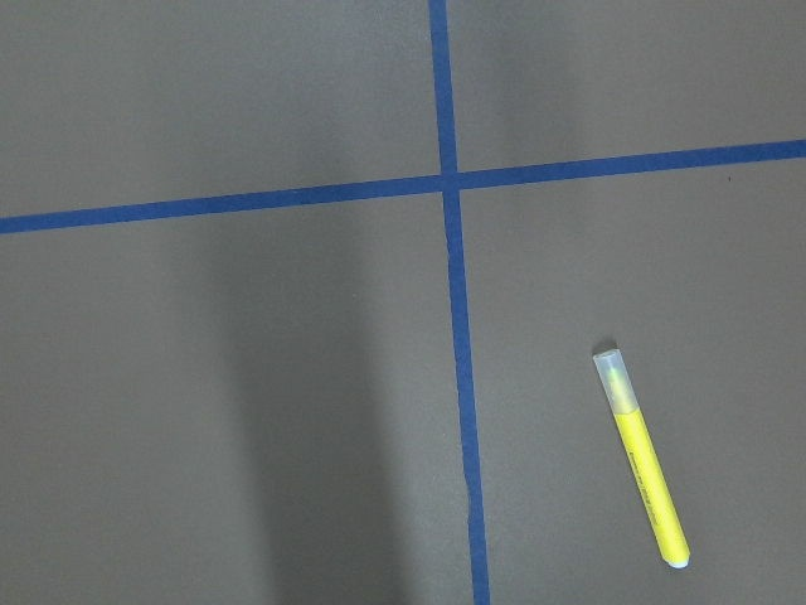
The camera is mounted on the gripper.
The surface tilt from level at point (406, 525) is 0°.
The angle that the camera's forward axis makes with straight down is 6°.
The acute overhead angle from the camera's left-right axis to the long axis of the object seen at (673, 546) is 70°.
